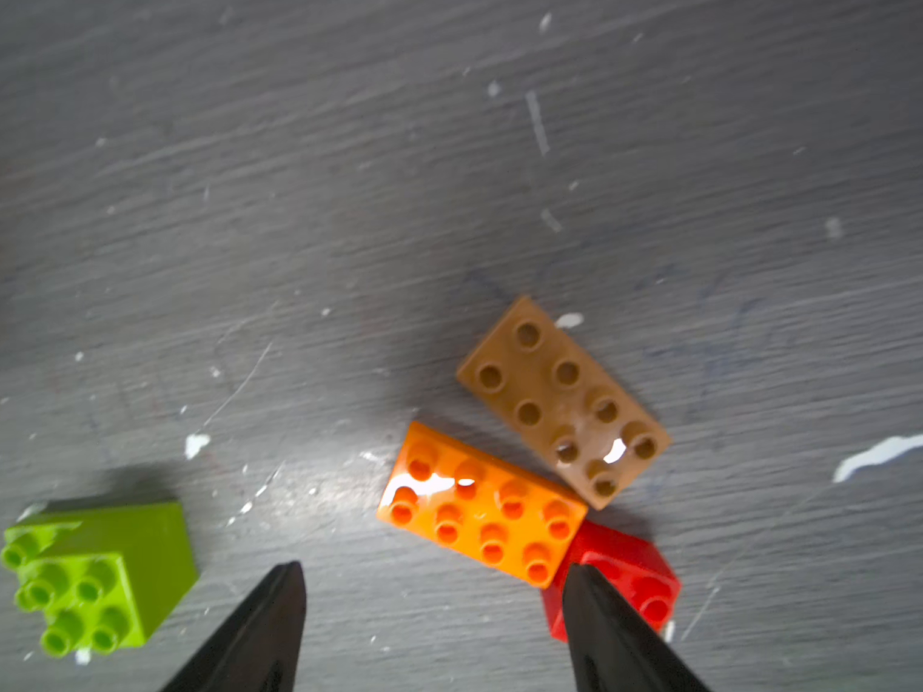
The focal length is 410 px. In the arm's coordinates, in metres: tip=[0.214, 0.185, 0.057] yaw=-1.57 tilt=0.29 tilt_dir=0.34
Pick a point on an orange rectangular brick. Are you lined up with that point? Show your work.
Orange rectangular brick: at (460, 498)
Where the gripper would land: (460, 499)
Gap right in the image ≈ 0.000 m
Gap up in the image ≈ 0.001 m
Image right, in the arm's axes = (cos(yaw), sin(yaw)) = (cos(-1.57), sin(-1.57)) = (0.001, -1.000)
Image up, in the arm's axes = (-sin(yaw), cos(yaw)) = (1.000, 0.001)
Move = gap right · image right + gap up · image up = 0.000 · (0.001, -1.000) + 0.001 · (1.000, 0.001) = (0.001, 0.000) m
Target = tip + move = (0.214, 0.185) + (0.001, 0.000) = (0.215, 0.185) m
Length of the move = √(0.001² + 0.000²) = 0.001 m
Lined up (within 0.02 m)? 0.001 < 0.02, so yes
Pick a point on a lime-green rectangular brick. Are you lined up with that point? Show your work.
Lime-green rectangular brick: at (105, 569)
Where the gripper would land: (460, 499)
Gap right in the image ≈ -0.108 m
Gap up in the image ≈ -0.019 m
Image right, in the arm's axes = (cos(yaw), sin(yaw)) = (cos(-1.57), sin(-1.57)) = (0.001, -1.000)
Image up, in the arm's axes = (-sin(yaw), cos(yaw)) = (1.000, 0.001)
Move = gap right · image right + gap up · image up = -0.108 · (0.001, -1.000) + (-0.019) · (1.000, 0.001) = (-0.019, 0.108) m
Target = tip + move = (0.214, 0.185) + (-0.019, 0.108) = (0.195, 0.293) m
Length of the move = √((-0.019)² + 0.108²) = 0.110 m
Lined up (within 0.02 m)? 0.110 ≥ 0.02, so no
